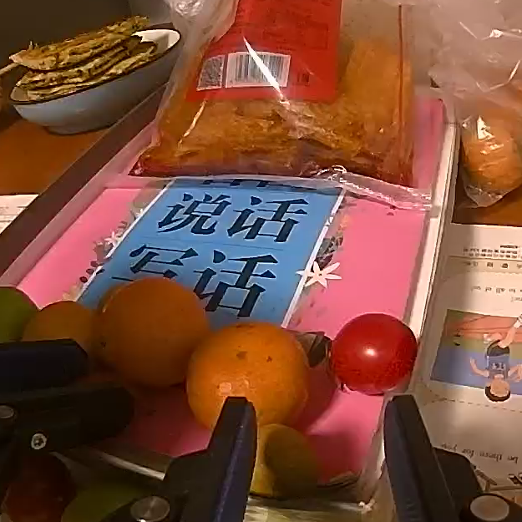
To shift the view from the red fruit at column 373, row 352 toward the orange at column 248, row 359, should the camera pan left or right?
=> Left.
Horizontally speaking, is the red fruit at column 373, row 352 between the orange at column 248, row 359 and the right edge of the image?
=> Yes.
